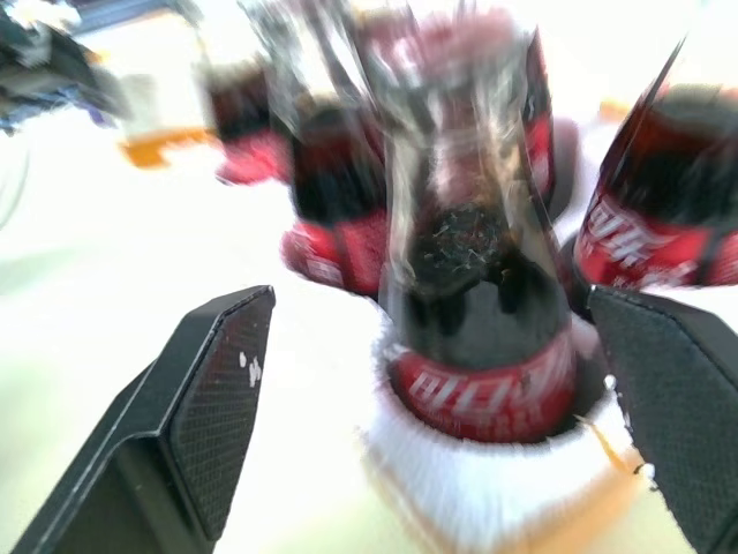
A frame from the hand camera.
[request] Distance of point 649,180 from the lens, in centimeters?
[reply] 13.3cm
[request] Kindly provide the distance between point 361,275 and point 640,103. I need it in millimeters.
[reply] 105mm
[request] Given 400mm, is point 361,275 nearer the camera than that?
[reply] Yep
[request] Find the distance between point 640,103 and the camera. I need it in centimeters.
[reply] 13.2cm
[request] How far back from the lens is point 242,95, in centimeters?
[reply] 21.9cm
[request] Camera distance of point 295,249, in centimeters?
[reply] 17.9cm
